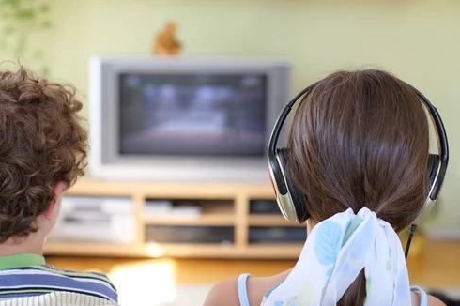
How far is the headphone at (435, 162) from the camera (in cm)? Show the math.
Edge pixels: (267, 151), (448, 151)
True span across the view ≈ 25.5 cm
Apparent span = 448 − 267 = 181 px
Focal length ≈ 660 px
Depth = focal length × true span / apparent span = 660 × 25.5 / 181 = 93.0 cm
